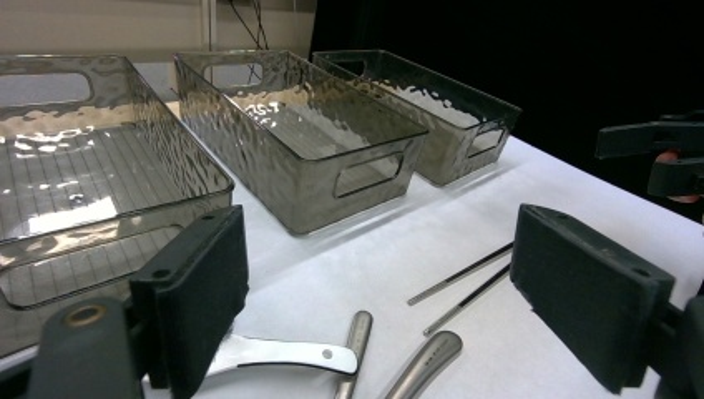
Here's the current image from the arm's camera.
### What's the distance from my viewpoint to point (628, 281)?
[A] 3cm
[B] 6cm
B

### distance from point (138, 158) to point (628, 281)?
[A] 80cm
[B] 39cm
B

### I need to know if point (588, 240) is closer than 10cm to the camera.
[A] No
[B] Yes
B

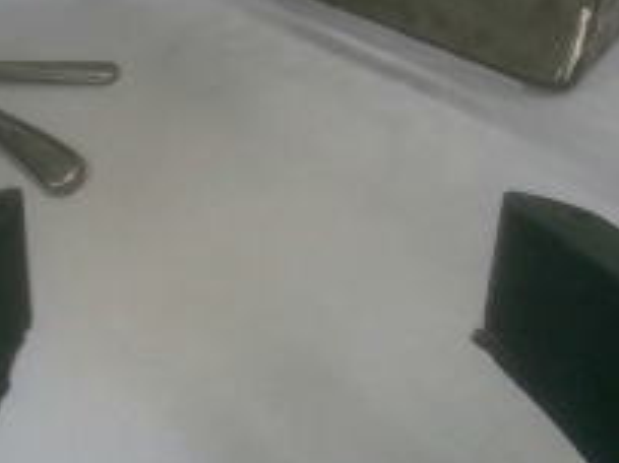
### What's the distance from my viewpoint to point (513, 120)?
[A] 38cm
[B] 25cm
B

### distance from point (608, 440) to point (242, 354)?
[A] 8cm
[B] 13cm
[C] 5cm
B

### I need to know if point (608, 440) is closer than 10cm to the camera.
[A] Yes
[B] No
A

